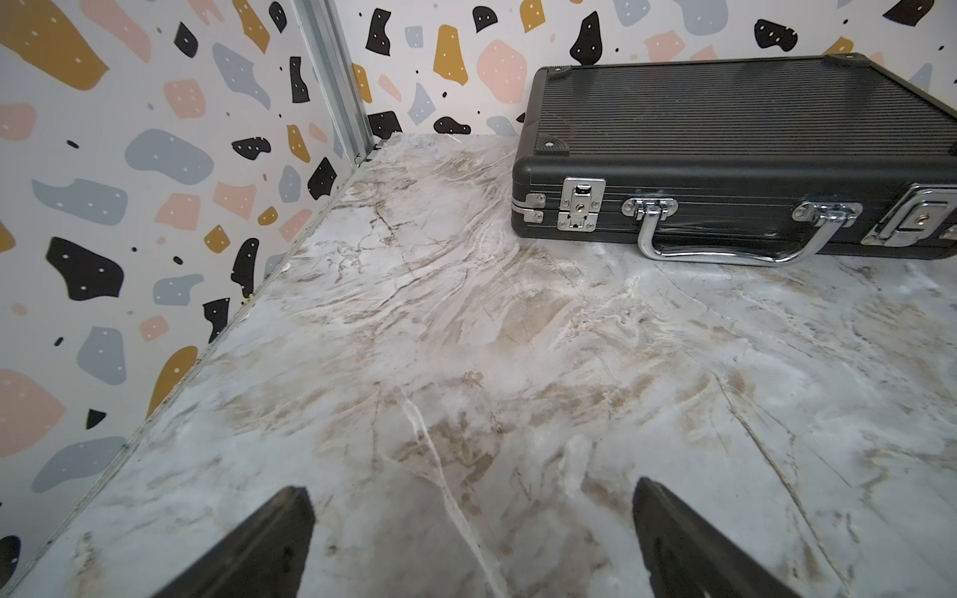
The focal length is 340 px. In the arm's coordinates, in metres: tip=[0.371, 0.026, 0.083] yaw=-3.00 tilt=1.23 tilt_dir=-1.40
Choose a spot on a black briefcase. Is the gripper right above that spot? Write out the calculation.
Black briefcase: at (765, 160)
Spot straight below the gripper: (487, 555)
Gap right in the picture ≈ 0.185 m
Gap up in the picture ≈ 0.180 m
Picture right, in the arm's axes = (cos(yaw), sin(yaw)) = (cos(-3.00), sin(-3.00)) = (-0.990, -0.141)
Picture up, in the arm's axes = (-sin(yaw), cos(yaw)) = (0.141, -0.990)
Move = gap right × picture right + gap up × picture up = 0.185 × (-0.990, -0.141) + 0.180 × (0.141, -0.990) = (-0.158, -0.204) m
Goal = tip + move = (0.371, 0.026) + (-0.158, -0.204) = (0.213, -0.178) m
Length of the move = √((-0.158)² + (-0.204)²) = 0.258 m
Lined up (within 0.02 m)? 0.258 ≥ 0.02, so no
